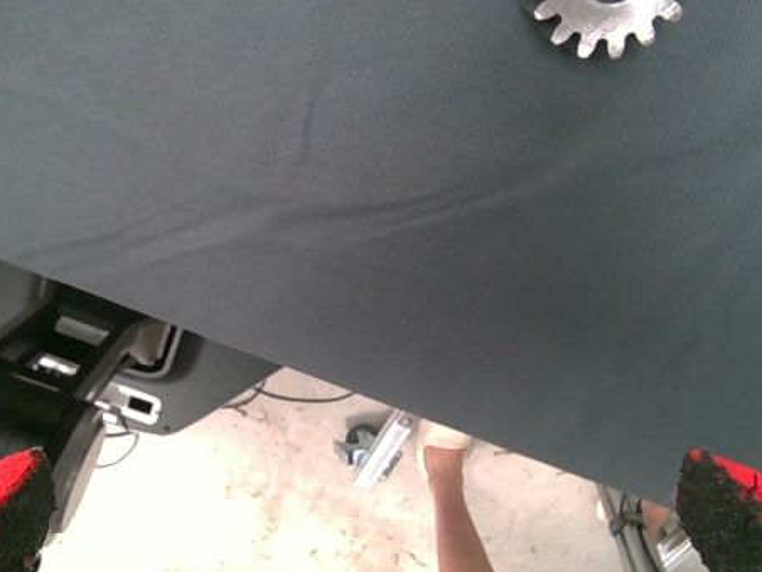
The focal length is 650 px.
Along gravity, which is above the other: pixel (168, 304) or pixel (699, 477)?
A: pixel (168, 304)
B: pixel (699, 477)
B: pixel (699, 477)
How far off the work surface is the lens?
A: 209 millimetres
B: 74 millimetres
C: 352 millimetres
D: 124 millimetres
A: 209 millimetres
